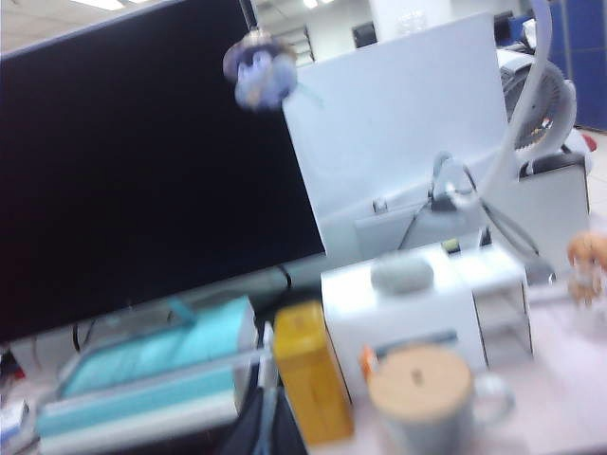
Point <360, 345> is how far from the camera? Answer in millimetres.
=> That's 511 millimetres.
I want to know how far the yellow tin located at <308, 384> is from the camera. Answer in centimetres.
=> Estimated at 46.8 centimetres.
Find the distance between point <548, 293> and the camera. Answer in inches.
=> Close to 25.6 inches.
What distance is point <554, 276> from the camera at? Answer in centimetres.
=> That's 67.7 centimetres.
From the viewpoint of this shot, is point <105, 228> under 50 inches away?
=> Yes
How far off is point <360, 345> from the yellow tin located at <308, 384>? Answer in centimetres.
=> The distance is about 8.1 centimetres.
